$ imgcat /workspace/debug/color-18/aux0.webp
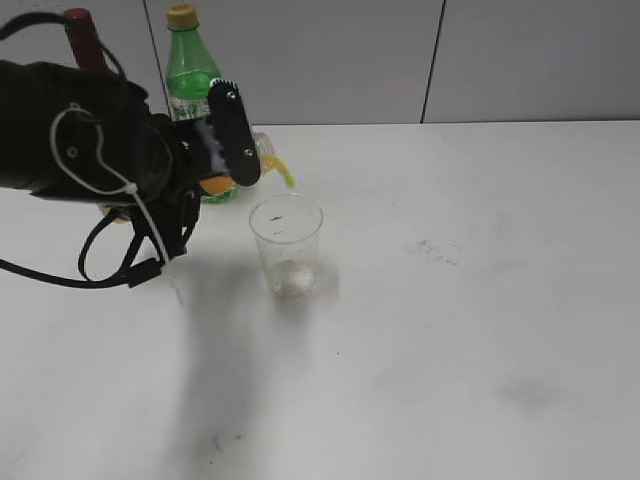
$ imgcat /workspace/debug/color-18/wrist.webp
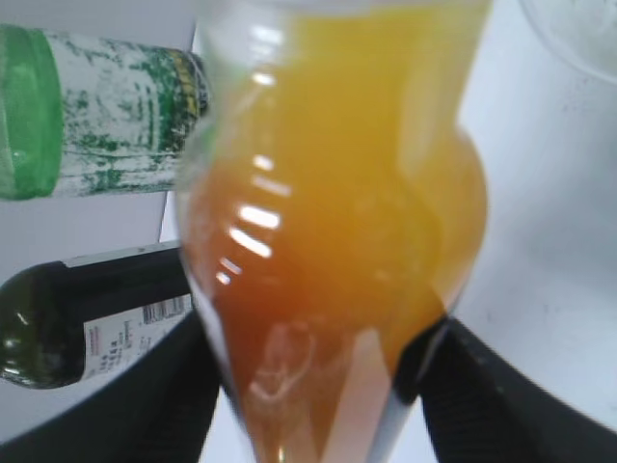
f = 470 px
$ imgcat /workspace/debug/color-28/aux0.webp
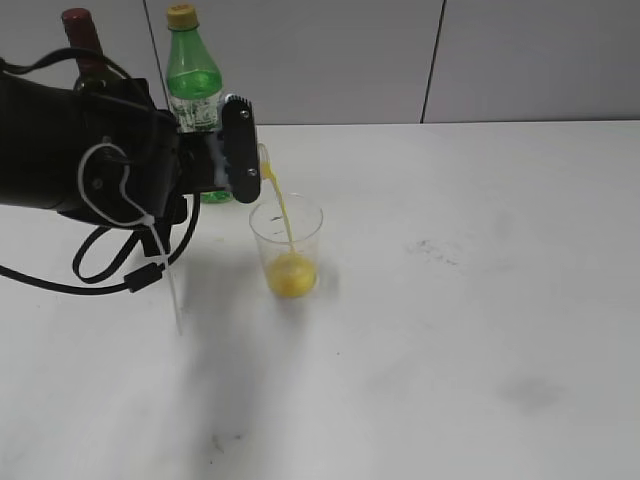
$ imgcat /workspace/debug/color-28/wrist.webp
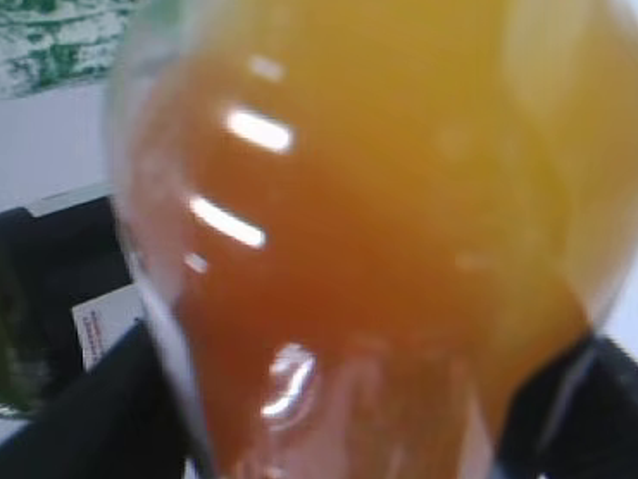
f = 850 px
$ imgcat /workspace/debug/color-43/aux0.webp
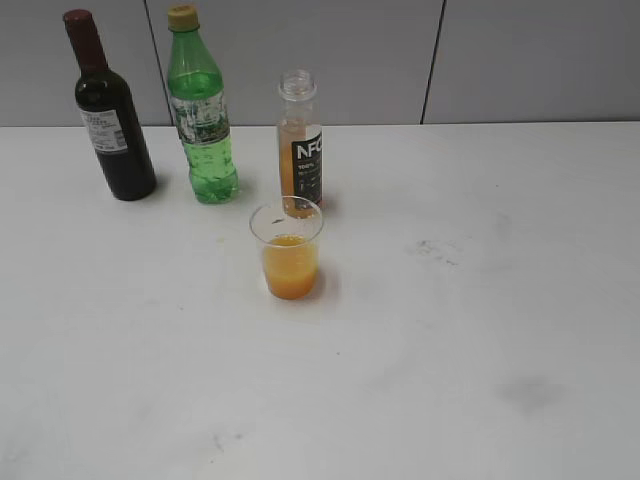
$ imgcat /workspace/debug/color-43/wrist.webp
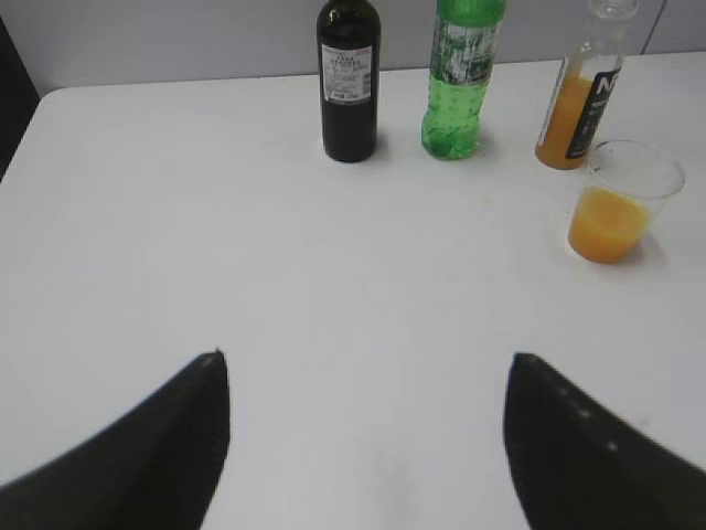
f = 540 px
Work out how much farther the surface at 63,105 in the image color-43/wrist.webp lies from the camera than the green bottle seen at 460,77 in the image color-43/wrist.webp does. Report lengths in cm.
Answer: about 14.2 cm
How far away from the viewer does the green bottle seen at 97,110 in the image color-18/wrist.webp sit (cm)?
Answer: about 15.8 cm
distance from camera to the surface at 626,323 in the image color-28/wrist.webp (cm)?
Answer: about 24.4 cm
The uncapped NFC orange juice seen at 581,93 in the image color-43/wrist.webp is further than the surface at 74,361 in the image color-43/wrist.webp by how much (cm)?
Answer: about 9.6 cm
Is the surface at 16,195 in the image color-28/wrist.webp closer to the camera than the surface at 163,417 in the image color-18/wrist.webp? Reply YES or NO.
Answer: NO
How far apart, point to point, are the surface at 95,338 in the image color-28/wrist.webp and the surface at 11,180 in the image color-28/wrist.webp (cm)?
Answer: about 20.3 cm
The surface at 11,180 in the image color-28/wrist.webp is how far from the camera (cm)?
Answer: about 41.0 cm
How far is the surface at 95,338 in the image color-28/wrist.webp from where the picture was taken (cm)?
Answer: about 23.4 cm
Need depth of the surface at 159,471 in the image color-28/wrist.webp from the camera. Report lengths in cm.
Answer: about 11.0 cm
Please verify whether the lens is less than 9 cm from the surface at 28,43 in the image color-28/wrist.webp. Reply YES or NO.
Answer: NO
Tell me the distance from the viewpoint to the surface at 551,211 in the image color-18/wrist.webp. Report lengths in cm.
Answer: about 19.0 cm
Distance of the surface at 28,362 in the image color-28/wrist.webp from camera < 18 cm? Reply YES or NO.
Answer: NO
